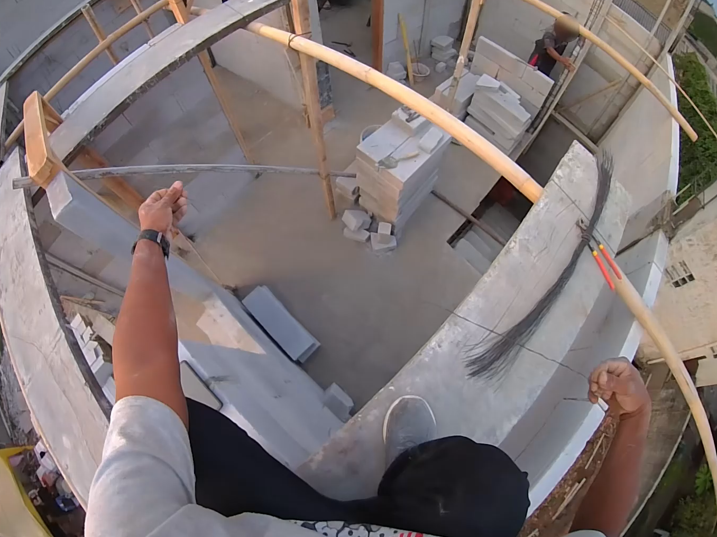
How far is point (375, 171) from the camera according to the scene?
2.07 meters

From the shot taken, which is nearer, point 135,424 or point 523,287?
point 135,424

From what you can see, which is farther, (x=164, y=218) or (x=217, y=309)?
(x=217, y=309)

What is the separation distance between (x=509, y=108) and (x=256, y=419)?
3092 mm

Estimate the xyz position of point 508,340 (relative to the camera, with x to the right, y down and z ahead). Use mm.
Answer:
(353, 168, 694)

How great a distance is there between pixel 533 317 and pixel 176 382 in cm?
74.5

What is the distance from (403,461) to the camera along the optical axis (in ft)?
1.57

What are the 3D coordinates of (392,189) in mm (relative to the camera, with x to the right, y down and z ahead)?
(226, -514, 2080)

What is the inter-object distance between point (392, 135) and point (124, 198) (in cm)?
187.7

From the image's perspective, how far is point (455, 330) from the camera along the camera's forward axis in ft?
2.35

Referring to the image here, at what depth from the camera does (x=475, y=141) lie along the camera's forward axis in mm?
926

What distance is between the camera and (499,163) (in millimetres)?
909

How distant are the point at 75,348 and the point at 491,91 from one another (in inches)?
135.34

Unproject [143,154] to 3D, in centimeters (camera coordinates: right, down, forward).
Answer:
(-136.5, -73.9, 166.2)

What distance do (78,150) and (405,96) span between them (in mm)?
1336

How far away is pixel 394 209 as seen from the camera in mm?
2349

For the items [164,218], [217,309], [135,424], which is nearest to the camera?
[135,424]

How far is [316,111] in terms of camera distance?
157.1 centimetres

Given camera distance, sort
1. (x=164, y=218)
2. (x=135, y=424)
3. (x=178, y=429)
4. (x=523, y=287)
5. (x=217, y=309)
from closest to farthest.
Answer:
(x=135, y=424) → (x=178, y=429) → (x=164, y=218) → (x=523, y=287) → (x=217, y=309)

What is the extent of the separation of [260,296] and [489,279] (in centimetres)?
179.3

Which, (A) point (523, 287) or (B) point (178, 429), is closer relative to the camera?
(B) point (178, 429)

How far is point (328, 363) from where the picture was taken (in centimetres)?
232.5

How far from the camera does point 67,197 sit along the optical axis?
0.68 m
